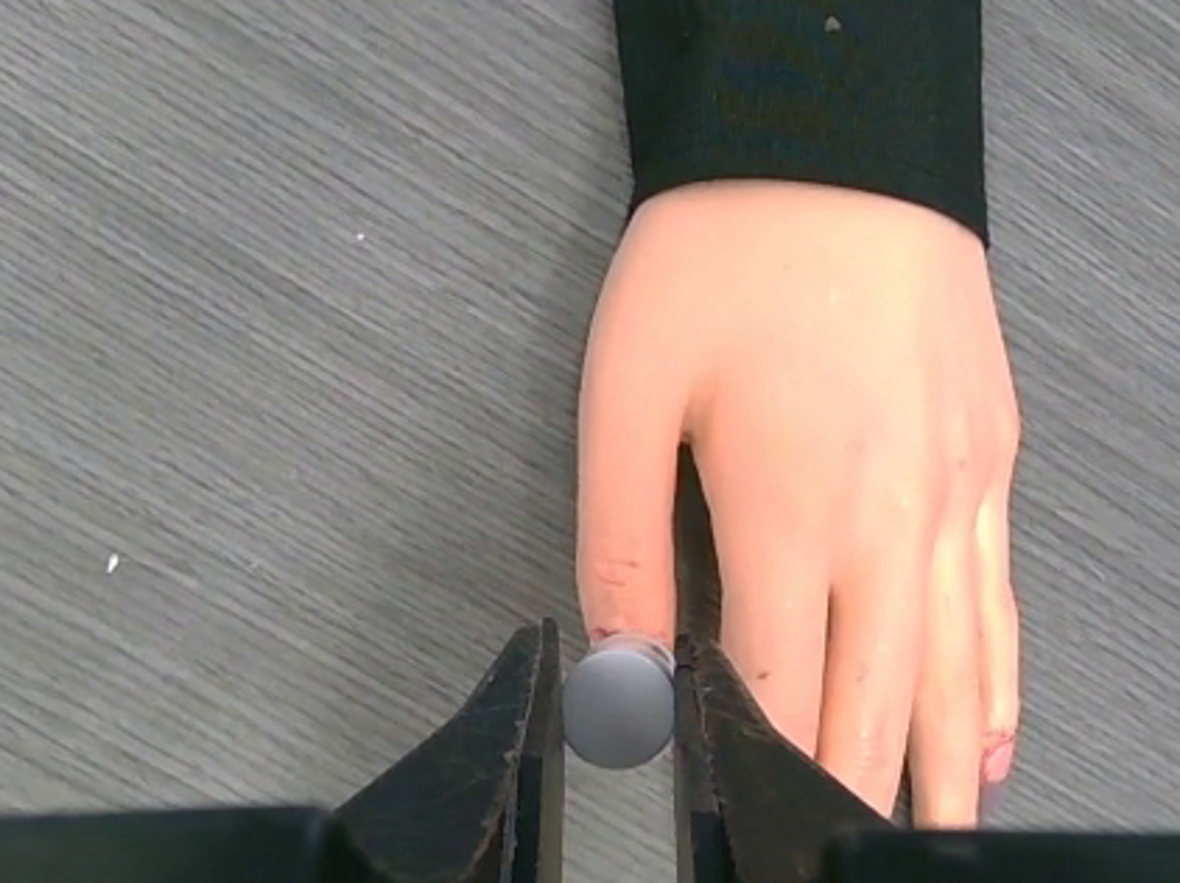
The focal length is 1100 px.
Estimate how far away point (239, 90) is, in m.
0.212
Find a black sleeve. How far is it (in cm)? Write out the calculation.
Position in the image: (795, 6)
Edges: (622, 53), (980, 53)
Size in the image = 980 - 622 = 358 px
True size ~ 6.6 cm
Depth = focal length * true size / size in the image = 1100 * 6.6 / 358 = 20.3 cm
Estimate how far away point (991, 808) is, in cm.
22.8
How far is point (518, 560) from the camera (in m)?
0.214
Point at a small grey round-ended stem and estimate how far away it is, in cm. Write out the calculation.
Position in the image: (622, 686)
Edges: (617, 635), (617, 769)
Size in the image = 769 - 635 = 134 px
True size ~ 1.7 cm
Depth = focal length * true size / size in the image = 1100 * 1.7 / 134 = 14.0 cm
